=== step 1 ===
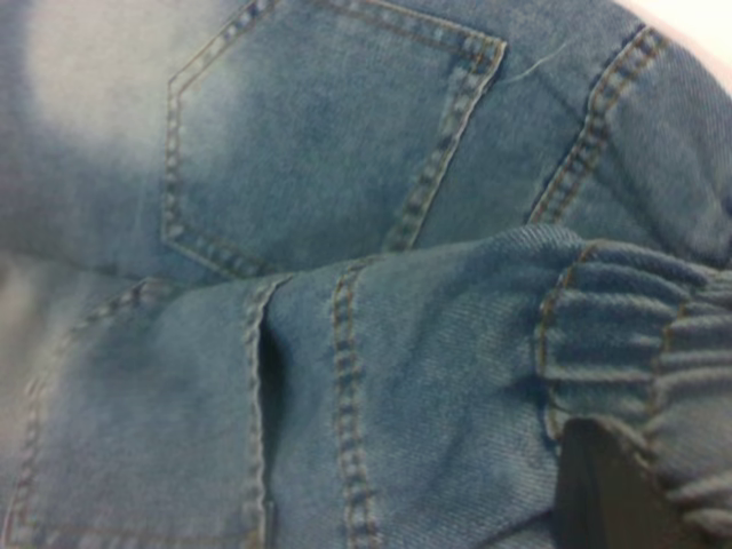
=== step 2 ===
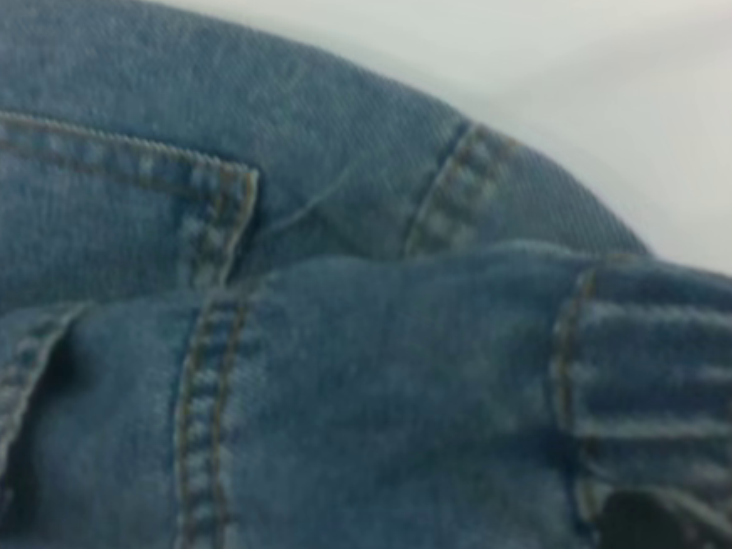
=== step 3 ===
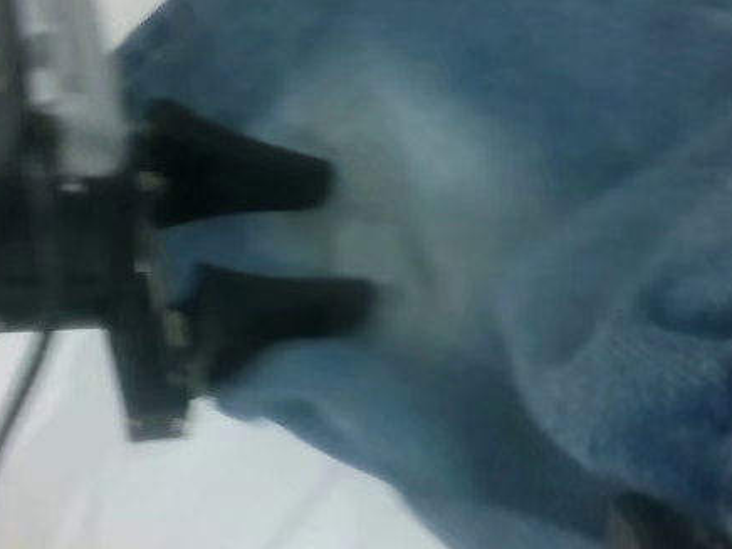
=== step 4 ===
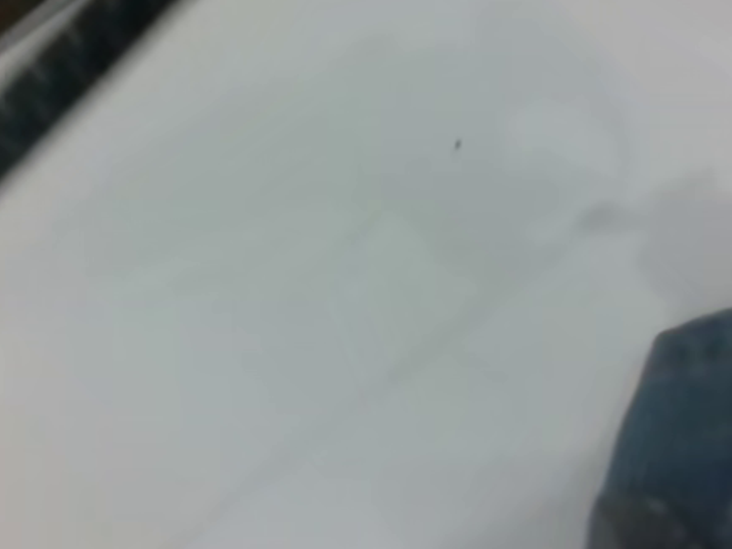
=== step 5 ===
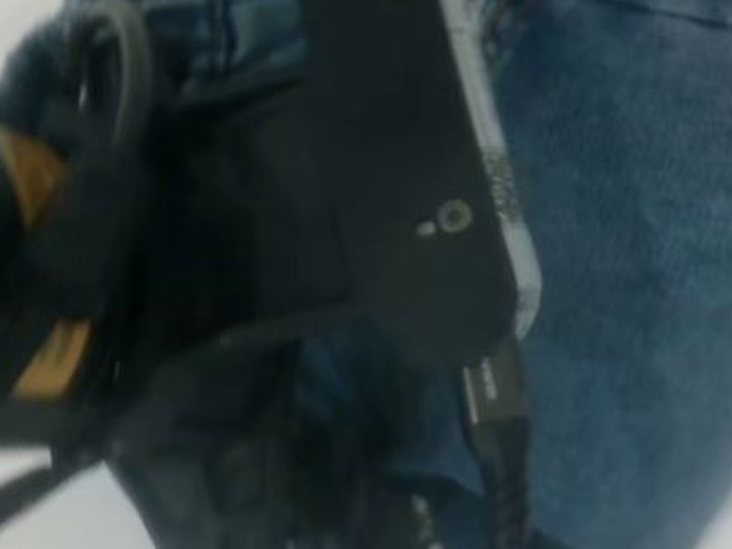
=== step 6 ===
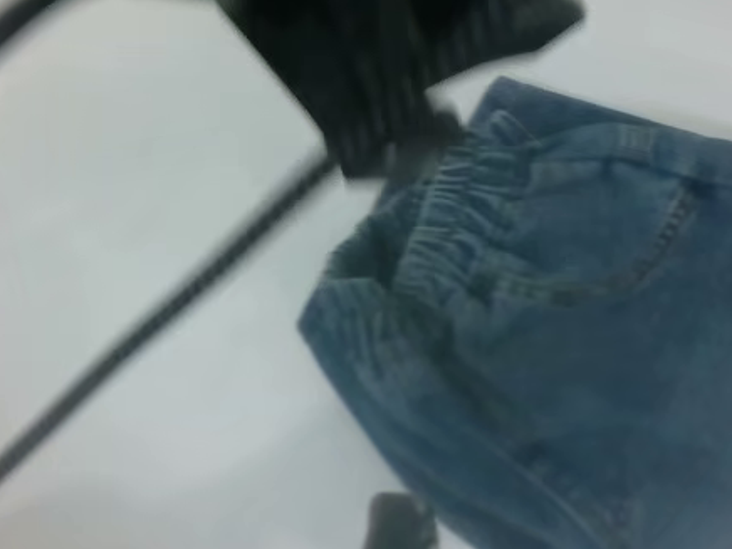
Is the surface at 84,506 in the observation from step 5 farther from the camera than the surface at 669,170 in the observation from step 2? Yep
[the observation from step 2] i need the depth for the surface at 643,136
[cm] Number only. 19.5
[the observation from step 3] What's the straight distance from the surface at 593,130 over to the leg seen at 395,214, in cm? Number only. 7.7
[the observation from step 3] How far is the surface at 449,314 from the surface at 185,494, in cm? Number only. 16.8
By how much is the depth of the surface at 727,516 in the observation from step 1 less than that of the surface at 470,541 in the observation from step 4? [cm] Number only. 20.7
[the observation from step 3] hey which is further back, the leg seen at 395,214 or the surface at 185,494 surface at 185,494
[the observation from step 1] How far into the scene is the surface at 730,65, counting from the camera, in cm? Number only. 20.5
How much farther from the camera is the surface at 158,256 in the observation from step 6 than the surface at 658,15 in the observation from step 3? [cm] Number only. 34.0
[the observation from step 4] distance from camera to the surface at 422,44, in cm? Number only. 46.0
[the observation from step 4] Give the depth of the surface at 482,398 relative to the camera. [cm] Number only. 32.8
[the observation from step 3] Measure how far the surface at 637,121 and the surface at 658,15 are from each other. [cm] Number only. 3.2
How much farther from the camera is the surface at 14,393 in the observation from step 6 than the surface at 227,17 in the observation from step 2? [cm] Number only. 43.7
